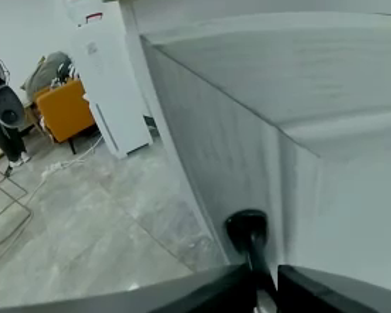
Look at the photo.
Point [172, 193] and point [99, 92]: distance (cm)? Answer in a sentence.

The estimated distance from point [99, 92] to point [172, 193] is 79.5 cm.

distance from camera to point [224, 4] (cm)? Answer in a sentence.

In this image, the depth of point [224, 4] is roughly 23.6 cm.

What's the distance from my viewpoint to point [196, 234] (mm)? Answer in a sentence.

Measured from the camera, point [196, 234] is 811 mm away.

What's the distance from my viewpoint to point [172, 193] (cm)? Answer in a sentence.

Point [172, 193] lies at roughly 107.0 cm from the camera.

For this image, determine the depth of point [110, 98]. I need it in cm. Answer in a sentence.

The camera sees point [110, 98] at a depth of 138.6 cm.

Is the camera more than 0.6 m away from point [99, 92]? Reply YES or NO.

YES

